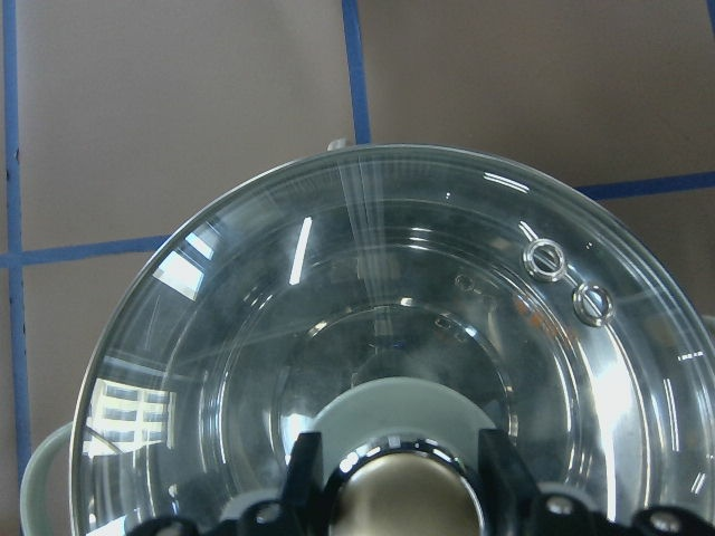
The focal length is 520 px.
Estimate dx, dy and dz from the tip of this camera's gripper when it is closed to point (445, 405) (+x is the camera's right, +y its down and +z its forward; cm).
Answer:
(1.4, -1.6, 0.1)

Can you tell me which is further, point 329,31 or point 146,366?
point 329,31

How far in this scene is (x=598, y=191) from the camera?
330 mm

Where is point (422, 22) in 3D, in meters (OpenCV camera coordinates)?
(0.039, -0.163, 0.348)

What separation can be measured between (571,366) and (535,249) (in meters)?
0.063

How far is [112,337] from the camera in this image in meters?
0.206

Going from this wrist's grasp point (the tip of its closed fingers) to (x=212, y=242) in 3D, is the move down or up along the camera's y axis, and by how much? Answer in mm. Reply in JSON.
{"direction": "up", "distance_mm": 69}

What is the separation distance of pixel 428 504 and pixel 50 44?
0.396 meters

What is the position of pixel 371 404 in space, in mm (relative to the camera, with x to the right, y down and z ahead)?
(2, 43, 160)

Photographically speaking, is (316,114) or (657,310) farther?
(316,114)

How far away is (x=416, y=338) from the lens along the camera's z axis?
28.1cm

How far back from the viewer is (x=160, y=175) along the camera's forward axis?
1.142 feet

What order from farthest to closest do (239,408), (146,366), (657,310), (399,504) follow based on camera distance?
1. (239,408)
2. (146,366)
3. (657,310)
4. (399,504)

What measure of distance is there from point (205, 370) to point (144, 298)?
55mm

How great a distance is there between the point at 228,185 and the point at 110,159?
0.085 metres

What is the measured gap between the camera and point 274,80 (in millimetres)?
350

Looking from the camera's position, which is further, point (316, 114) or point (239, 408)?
point (316, 114)

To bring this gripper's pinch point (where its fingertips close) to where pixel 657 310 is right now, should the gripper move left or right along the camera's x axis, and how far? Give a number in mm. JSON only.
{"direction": "right", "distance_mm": 101}

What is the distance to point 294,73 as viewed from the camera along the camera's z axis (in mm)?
349

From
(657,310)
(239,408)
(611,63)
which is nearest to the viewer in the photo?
(657,310)

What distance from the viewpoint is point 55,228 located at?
349mm

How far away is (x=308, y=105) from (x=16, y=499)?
1.057 feet

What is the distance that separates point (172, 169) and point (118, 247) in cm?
6.3

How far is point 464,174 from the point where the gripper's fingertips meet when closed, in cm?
11.5

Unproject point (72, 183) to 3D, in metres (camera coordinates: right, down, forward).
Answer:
(-0.199, -0.055, 0.351)

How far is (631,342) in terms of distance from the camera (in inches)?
8.38

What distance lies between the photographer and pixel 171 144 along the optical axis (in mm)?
350
